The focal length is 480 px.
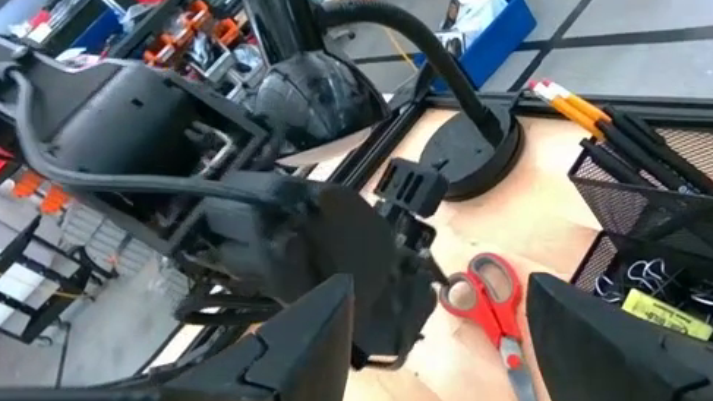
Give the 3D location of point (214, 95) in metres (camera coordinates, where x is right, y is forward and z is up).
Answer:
(-0.073, 0.253, 0.054)

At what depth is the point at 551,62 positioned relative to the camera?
2.078m

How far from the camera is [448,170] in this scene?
516 mm

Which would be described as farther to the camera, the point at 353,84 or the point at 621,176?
the point at 353,84

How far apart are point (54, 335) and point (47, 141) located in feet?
16.754

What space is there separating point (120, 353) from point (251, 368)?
3563 mm

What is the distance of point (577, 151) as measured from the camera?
1.462 feet

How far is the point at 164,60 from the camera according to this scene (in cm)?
201.3

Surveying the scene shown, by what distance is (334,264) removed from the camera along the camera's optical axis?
20.8cm

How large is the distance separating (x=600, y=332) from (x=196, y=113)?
224mm

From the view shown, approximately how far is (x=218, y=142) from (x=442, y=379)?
0.875ft

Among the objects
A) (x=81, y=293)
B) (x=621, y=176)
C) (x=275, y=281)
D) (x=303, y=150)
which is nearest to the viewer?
(x=275, y=281)

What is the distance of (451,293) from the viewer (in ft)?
1.422

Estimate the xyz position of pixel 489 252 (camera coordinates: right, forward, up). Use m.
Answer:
(0.127, 0.441, -0.050)

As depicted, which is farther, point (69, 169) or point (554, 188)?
point (554, 188)

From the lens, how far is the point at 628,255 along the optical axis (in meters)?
0.319

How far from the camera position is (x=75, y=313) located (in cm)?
453.6

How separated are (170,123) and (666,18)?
2.092 meters

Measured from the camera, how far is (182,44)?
2.019 metres

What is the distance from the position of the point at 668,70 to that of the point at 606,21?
1.748ft

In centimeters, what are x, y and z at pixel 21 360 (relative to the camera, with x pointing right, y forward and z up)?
(-315.5, 465.2, -151.8)

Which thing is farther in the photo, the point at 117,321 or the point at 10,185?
the point at 117,321

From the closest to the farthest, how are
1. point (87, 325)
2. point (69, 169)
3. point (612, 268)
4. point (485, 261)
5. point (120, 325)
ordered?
point (69, 169) < point (612, 268) < point (485, 261) < point (120, 325) < point (87, 325)
